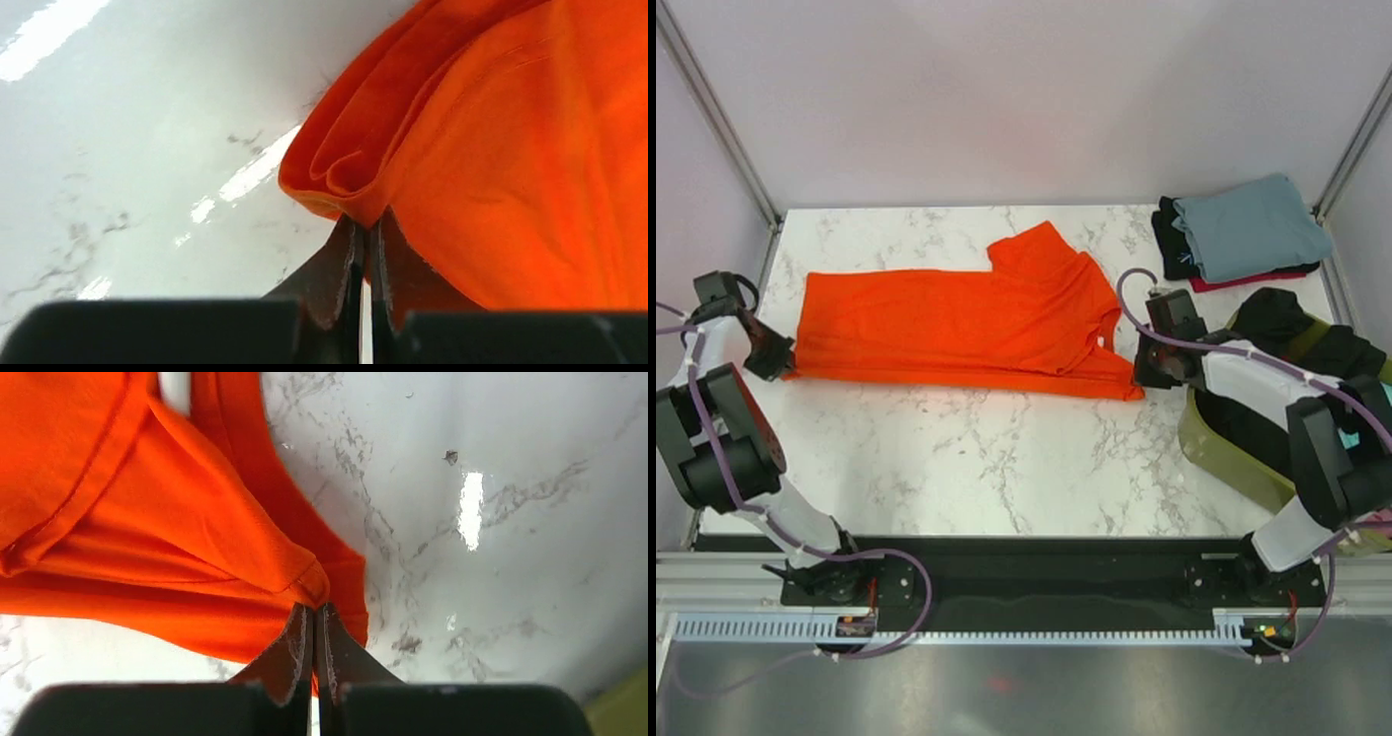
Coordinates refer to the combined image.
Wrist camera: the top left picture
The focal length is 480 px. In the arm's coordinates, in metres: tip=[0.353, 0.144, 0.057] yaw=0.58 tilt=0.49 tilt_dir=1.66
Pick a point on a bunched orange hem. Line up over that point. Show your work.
Bunched orange hem: pixel (341, 181)
Where the gripper would land: (359, 197)
Gap right in the picture ≈ -0.006 m
Gap up in the picture ≈ 0.006 m
Picture right, in the arm's axes = (cos(yaw), sin(yaw)) = (cos(0.58), sin(0.58)) = (0.836, 0.548)
Picture up, in the arm's axes = (-sin(yaw), cos(yaw)) = (-0.548, 0.836)
Move = gap right × picture right + gap up × picture up = -0.006 × (0.836, 0.548) + 0.006 × (-0.548, 0.836) = (-0.008, 0.002) m
Target = tip + move = (0.353, 0.144) + (-0.008, 0.002) = (0.345, 0.146) m
Length of the move = √((-0.008)² + 0.002²) = 0.008 m
Lined up before the move (within 0.02 m)? 0.008 < 0.02, so yes
